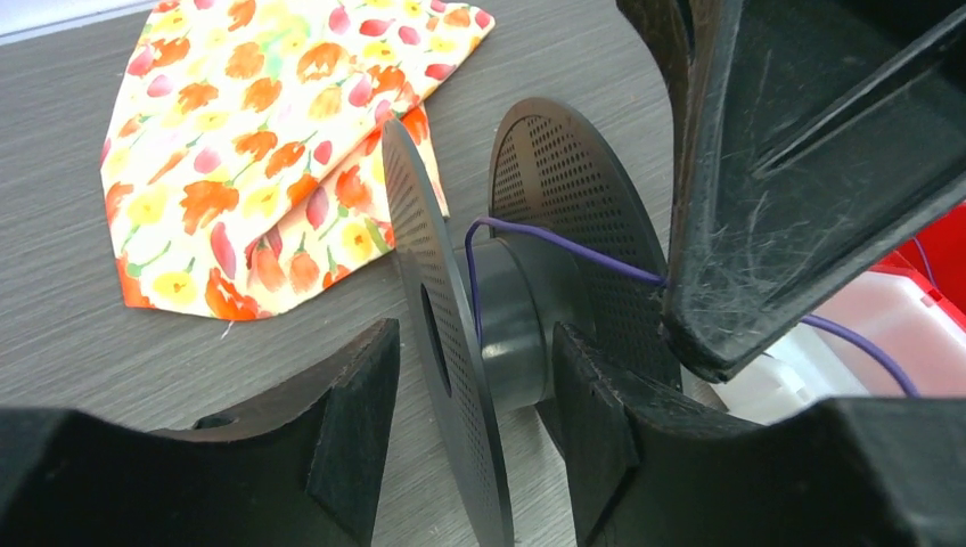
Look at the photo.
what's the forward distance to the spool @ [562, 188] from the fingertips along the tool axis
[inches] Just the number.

3.0

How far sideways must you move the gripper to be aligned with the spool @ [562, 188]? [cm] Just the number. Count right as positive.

+3.5

